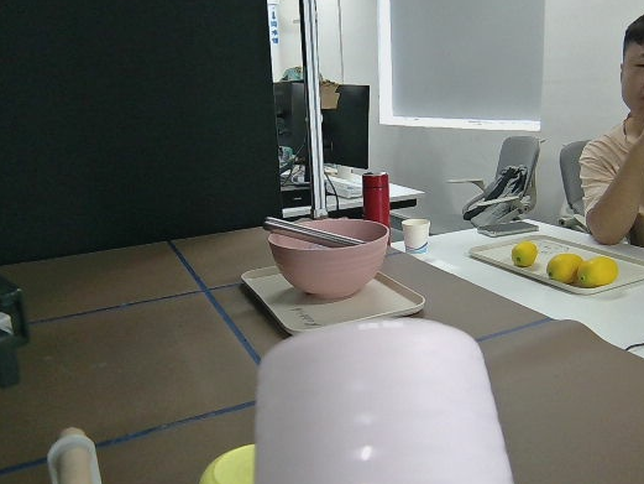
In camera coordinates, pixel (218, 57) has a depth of 1.36 m.
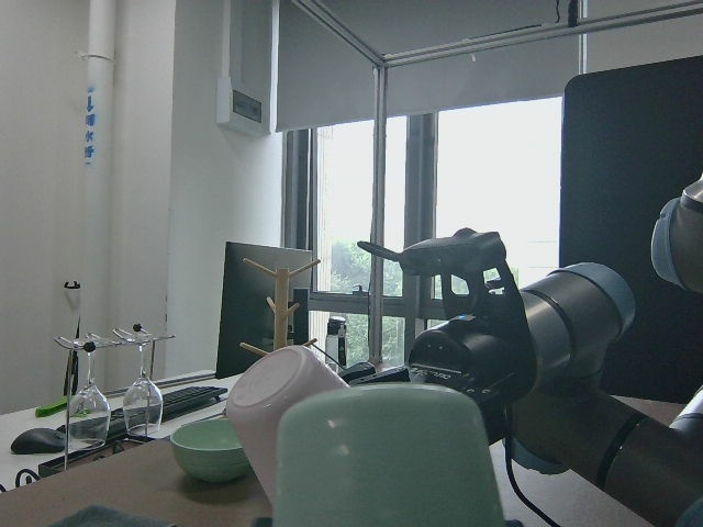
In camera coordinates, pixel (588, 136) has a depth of 2.24 m.
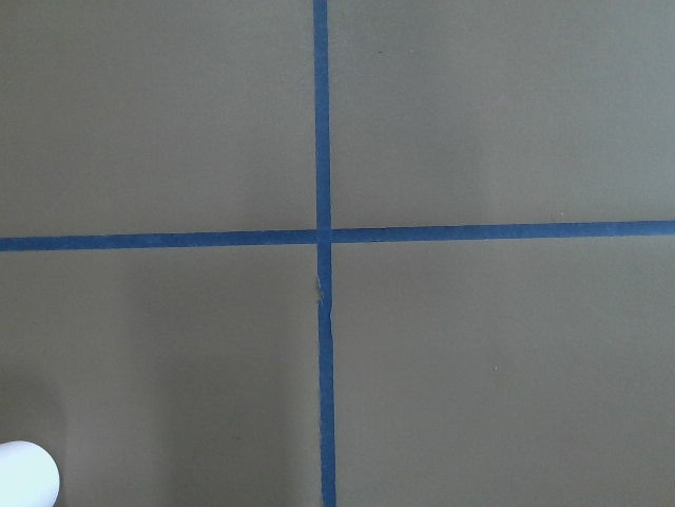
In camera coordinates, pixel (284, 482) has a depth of 0.34 m.
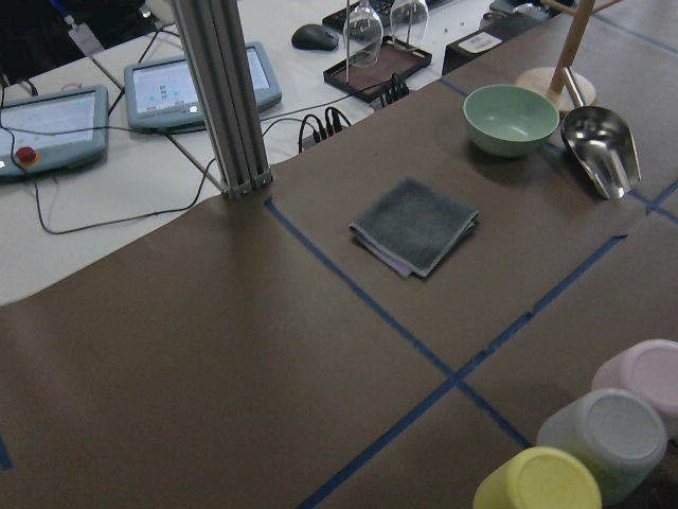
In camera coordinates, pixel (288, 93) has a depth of 1.02 m.
